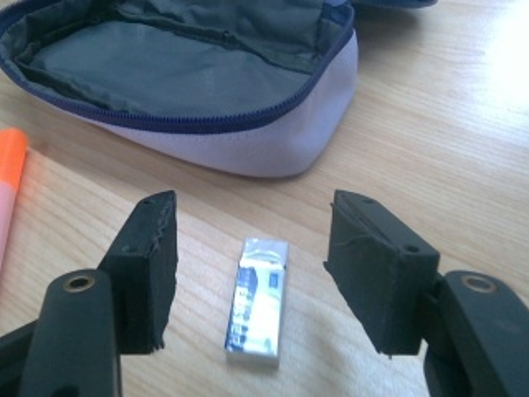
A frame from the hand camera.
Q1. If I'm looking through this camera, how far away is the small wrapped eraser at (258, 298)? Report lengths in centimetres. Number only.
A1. 12.4

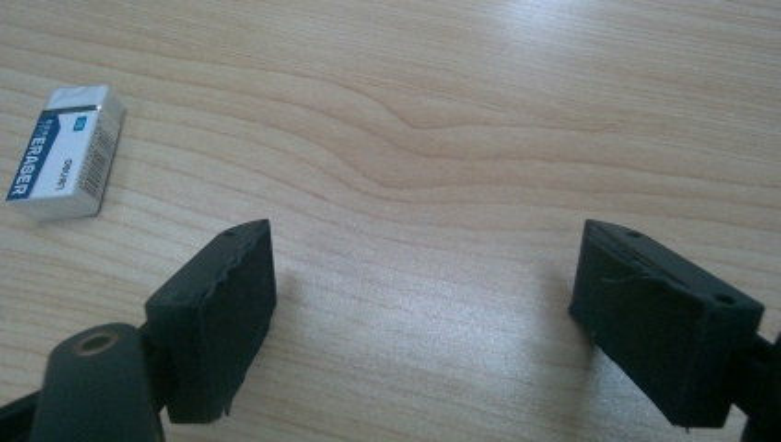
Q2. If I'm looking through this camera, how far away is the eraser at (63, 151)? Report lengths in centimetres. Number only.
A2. 11.3

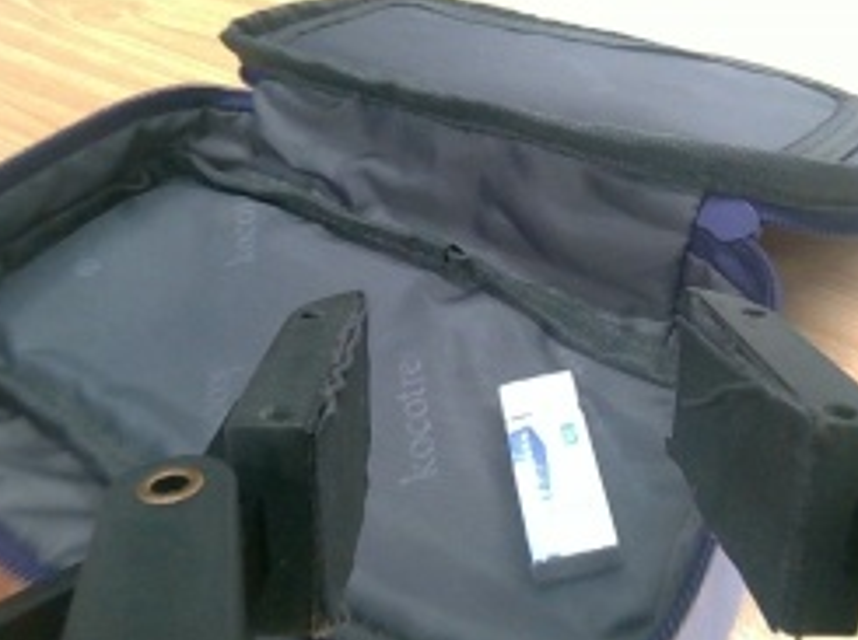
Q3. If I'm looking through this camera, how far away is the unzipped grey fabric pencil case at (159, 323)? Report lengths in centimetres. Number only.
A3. 20.8

